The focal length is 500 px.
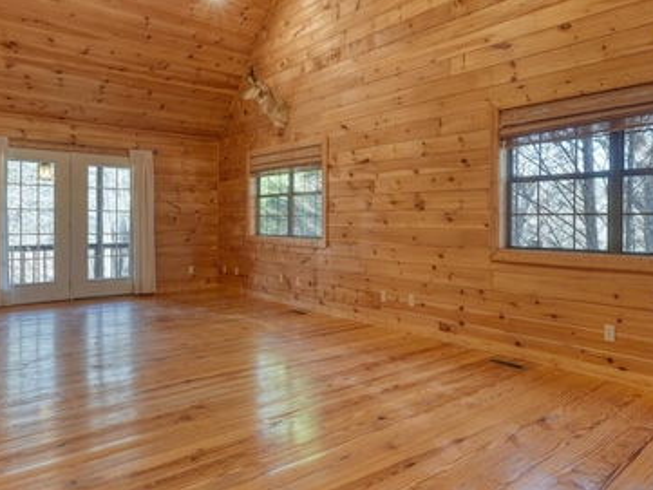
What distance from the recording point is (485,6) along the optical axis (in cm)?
402

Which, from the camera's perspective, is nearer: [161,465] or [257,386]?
[161,465]

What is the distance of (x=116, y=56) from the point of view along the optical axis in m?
6.41

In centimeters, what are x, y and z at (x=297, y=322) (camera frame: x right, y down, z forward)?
(-28, 83, 557)

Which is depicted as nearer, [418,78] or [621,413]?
[621,413]

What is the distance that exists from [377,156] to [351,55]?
1201 mm

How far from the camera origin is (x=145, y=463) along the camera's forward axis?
2.43 m

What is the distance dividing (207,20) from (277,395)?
4966 millimetres

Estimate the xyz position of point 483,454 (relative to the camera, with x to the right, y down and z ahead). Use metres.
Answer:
(0.75, 0.99, 2.34)

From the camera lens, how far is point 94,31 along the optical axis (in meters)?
6.02

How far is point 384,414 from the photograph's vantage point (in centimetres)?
289

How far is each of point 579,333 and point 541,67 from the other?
2.00 meters

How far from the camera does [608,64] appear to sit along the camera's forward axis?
3.22m

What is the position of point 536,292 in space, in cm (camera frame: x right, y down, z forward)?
(164, 37, 379)

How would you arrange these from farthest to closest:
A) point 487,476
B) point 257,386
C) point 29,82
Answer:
point 29,82, point 257,386, point 487,476

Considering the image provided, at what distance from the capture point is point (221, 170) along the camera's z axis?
27.3 feet

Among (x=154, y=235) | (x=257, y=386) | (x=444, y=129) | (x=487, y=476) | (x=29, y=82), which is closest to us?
(x=487, y=476)

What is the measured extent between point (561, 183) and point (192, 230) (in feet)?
19.8

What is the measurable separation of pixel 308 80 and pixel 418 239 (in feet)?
8.51

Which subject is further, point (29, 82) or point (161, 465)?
point (29, 82)

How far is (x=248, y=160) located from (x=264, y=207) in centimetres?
75

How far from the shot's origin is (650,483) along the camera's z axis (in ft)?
6.61

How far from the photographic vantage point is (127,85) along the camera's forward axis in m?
6.91
